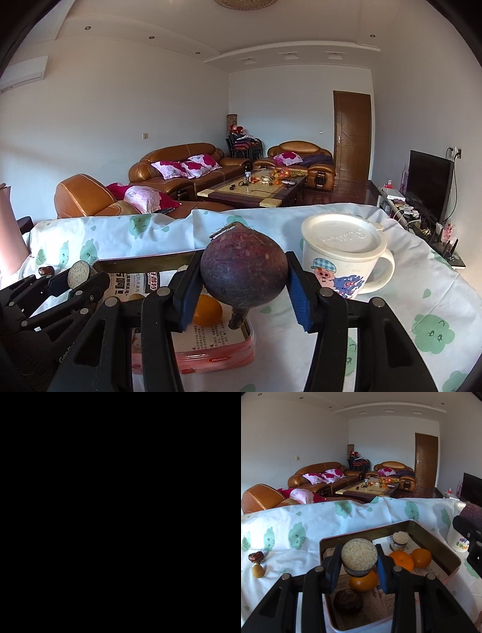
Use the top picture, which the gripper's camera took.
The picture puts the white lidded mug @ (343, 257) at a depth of 14 cm.
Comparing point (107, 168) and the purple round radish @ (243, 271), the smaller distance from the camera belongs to the purple round radish @ (243, 271).
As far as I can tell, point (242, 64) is 345 cm from the camera.
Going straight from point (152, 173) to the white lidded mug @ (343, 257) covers 253 cm.
